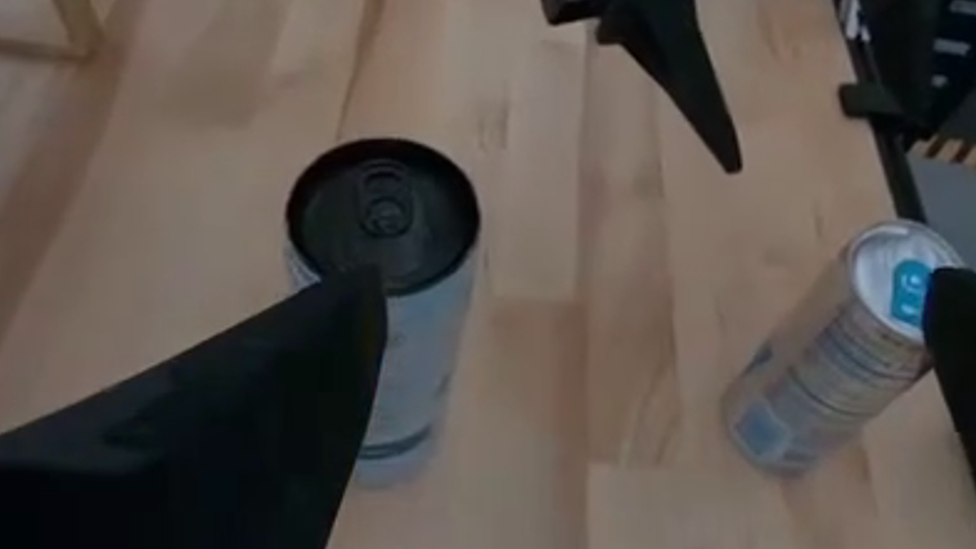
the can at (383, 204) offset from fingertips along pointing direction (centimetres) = 11.8
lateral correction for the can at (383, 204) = left
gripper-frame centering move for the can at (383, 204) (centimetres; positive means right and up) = (-7.3, -3.3)
